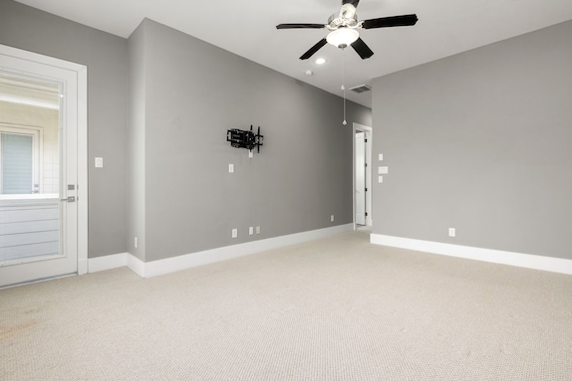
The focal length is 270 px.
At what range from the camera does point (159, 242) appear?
10.8 feet

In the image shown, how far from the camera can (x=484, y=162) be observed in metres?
3.89

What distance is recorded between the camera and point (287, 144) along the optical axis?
4.87m

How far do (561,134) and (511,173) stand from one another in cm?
66

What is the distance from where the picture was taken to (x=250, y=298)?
8.60ft

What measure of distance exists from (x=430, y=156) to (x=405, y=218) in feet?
3.64

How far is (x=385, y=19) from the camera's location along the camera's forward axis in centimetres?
231

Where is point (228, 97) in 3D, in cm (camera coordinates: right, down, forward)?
(-85, -138, 397)

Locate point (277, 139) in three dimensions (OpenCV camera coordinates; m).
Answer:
(-0.15, -0.89, 4.70)

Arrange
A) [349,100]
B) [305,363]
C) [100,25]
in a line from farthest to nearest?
[349,100]
[100,25]
[305,363]

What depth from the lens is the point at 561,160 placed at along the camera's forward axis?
3.35 metres

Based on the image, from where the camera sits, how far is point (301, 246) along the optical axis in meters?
4.77

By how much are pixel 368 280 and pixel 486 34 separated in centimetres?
356

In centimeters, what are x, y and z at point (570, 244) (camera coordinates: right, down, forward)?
(344, 65, 331)

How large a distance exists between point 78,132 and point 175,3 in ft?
6.29

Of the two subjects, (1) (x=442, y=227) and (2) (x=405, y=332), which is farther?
(1) (x=442, y=227)

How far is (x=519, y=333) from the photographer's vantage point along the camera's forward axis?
2019 millimetres

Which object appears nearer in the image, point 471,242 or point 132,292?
point 132,292

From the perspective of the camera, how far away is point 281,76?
4.75 m

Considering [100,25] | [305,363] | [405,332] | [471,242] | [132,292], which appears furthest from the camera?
[471,242]

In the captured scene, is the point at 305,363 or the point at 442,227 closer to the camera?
the point at 305,363

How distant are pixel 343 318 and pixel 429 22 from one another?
3493 millimetres

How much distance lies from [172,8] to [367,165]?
18.1 feet
